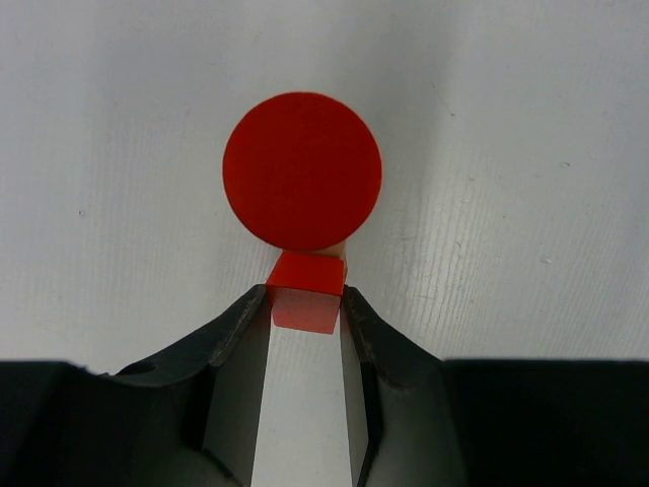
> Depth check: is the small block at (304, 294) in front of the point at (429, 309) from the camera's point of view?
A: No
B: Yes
B: Yes
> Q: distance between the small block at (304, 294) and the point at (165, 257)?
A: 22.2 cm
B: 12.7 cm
B: 12.7 cm
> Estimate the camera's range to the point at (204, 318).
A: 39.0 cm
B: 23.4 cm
B: 23.4 cm
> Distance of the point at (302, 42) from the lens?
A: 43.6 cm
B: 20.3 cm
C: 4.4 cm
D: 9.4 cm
B: 20.3 cm
